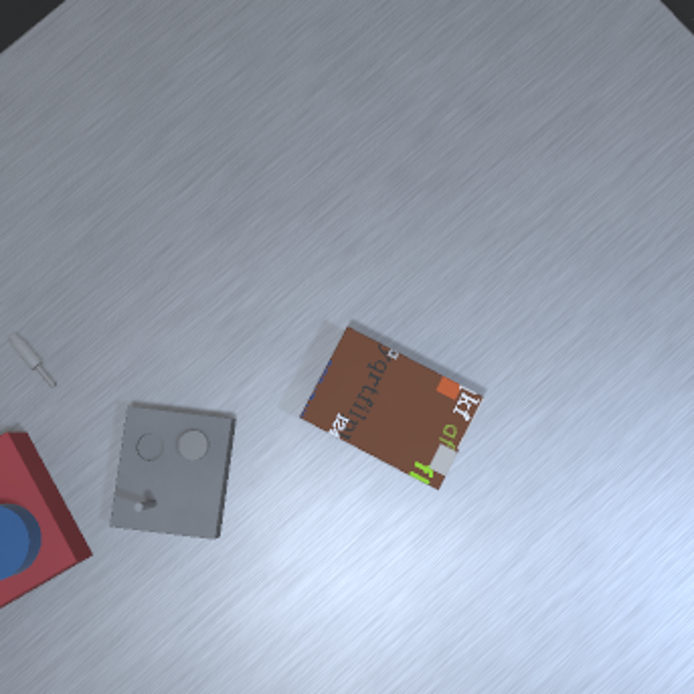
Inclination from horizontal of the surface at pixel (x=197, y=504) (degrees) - 0 deg
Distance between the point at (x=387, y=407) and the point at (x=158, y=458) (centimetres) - 15.2 cm
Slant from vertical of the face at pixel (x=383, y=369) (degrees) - 90 deg
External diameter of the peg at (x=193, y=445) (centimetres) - 1.9 cm
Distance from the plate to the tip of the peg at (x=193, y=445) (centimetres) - 0.6 cm
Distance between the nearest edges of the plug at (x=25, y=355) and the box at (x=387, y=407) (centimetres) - 16.6 cm
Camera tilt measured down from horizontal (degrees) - 84 deg
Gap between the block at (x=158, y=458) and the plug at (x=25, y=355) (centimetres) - 5.4 cm
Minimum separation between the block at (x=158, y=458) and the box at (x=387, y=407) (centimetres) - 4.5 cm
